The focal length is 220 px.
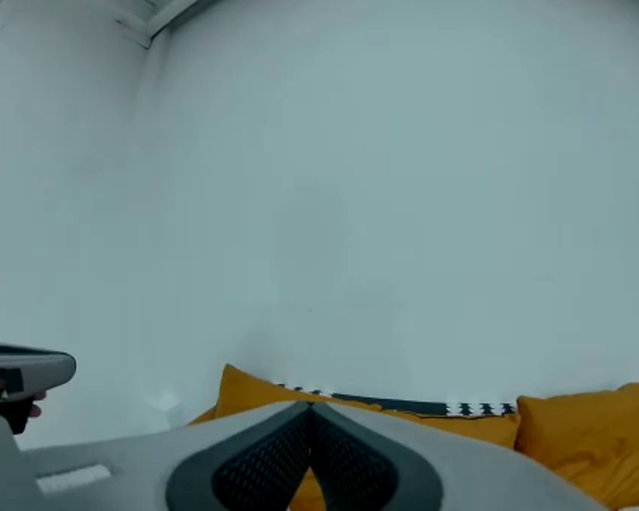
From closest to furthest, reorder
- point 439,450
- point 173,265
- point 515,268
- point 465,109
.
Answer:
point 439,450, point 515,268, point 465,109, point 173,265

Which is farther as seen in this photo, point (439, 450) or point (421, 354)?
point (421, 354)

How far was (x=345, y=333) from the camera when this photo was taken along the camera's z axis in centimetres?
65.2

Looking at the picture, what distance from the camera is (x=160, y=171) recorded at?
3.185ft

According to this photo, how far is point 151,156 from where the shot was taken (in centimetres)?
100.8

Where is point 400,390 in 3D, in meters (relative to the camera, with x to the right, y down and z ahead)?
(0.250, 0.398, 0.583)

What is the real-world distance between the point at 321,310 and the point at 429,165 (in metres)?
0.527

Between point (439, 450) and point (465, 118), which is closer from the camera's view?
point (439, 450)

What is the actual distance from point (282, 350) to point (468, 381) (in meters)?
0.592

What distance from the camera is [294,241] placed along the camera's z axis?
72.0cm

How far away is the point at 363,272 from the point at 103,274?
1.209m

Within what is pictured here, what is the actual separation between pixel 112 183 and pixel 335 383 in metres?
1.421

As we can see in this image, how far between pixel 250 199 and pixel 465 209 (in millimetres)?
676

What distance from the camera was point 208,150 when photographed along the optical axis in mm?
867

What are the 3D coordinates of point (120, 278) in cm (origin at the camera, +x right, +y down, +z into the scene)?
(-102.9, 8.5, 93.7)

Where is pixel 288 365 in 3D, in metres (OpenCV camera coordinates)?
(-0.104, 0.372, 0.707)

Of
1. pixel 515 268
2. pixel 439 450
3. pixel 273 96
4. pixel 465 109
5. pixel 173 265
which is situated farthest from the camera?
pixel 173 265

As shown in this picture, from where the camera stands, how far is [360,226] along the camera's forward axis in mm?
655

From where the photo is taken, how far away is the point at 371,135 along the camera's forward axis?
0.656 metres

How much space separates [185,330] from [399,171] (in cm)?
103.2

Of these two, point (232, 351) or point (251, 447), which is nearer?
point (251, 447)

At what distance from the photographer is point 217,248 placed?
825 millimetres

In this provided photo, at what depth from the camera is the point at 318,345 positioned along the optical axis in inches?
26.66
